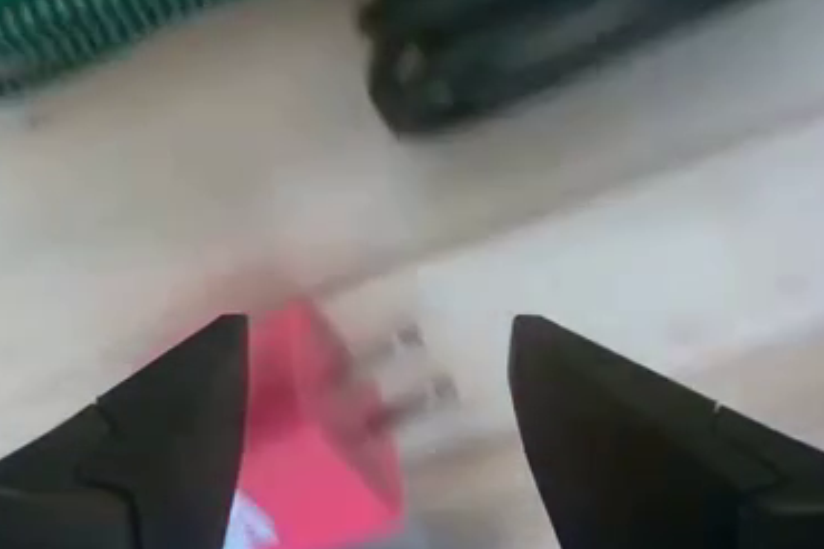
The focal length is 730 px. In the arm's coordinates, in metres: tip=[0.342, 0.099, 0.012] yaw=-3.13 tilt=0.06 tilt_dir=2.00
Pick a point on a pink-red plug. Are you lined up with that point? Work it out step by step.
Pink-red plug: pixel (315, 447)
Going straight down, the gripper lands at: (367, 267)
Error right in the picture ≈ -0.010 m
Error up in the picture ≈ -0.014 m
Picture right, in the arm's axes = (cos(yaw), sin(yaw)) = (cos(-3.13), sin(-3.13)) = (-1.000, -0.012)
Picture up, in the arm's axes = (-sin(yaw), cos(yaw)) = (0.012, -1.000)
Move = error right × picture right + error up × picture up = -0.010 × (-1.000, -0.012) + (-0.014) × (0.012, -1.000) = (0.010, 0.014) m
New position = tip + move = (0.342, 0.099) + (0.010, 0.014) = (0.352, 0.113) m
Length of the move = √(0.010² + 0.014²) = 0.017 m
Lined up (within 0.02 m)? 0.017 < 0.02, so yes
